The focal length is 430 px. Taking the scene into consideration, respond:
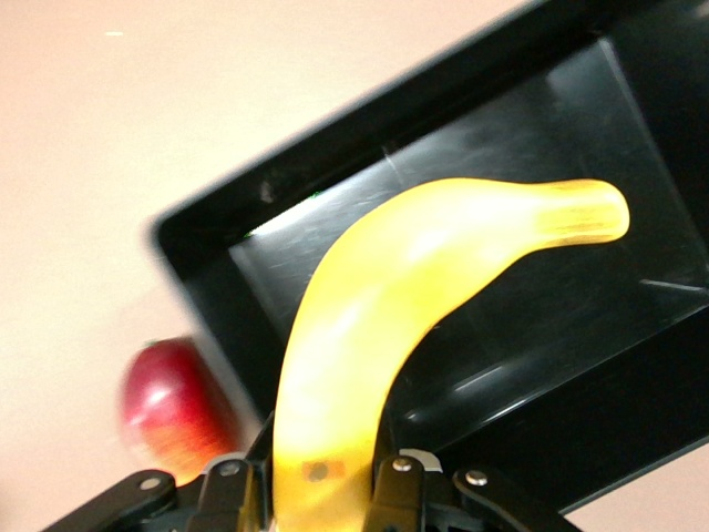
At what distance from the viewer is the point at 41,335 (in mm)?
318

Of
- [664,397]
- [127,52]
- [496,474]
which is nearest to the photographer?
[496,474]

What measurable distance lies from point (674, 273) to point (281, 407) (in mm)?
320

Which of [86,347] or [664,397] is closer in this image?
[664,397]

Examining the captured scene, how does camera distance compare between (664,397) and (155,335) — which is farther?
(155,335)

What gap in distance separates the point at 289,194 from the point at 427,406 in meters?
0.185

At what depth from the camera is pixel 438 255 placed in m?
0.112

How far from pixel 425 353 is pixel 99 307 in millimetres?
245

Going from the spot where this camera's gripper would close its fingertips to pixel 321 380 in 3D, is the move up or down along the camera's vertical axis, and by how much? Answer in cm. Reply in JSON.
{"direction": "up", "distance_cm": 3.3}

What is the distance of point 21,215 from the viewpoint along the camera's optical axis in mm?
310

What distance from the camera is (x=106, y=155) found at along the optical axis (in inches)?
12.07

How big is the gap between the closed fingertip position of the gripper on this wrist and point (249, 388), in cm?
8.1

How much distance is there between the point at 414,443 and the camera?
0.325 meters

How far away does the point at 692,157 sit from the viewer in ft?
0.918

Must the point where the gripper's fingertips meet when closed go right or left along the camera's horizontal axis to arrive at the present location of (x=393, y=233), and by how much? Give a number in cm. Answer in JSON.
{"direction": "right", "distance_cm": 2.0}

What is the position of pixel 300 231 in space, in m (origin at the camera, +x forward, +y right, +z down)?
(0.310, -0.041, -0.029)

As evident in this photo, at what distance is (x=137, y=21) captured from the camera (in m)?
0.298

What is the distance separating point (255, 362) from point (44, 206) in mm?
204

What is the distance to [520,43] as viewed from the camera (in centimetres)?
24.4

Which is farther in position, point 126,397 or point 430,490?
point 126,397

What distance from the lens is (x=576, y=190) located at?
113 mm

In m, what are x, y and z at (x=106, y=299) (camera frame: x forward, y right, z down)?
(0.316, -0.186, 0.021)

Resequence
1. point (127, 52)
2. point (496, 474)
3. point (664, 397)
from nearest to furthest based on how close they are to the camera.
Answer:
1. point (496, 474)
2. point (664, 397)
3. point (127, 52)

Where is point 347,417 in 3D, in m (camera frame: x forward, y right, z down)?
(0.117, -0.003, 0.040)

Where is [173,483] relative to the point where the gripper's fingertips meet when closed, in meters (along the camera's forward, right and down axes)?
(-0.054, -0.037, -0.007)

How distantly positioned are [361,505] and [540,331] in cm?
23.7

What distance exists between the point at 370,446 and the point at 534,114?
270mm
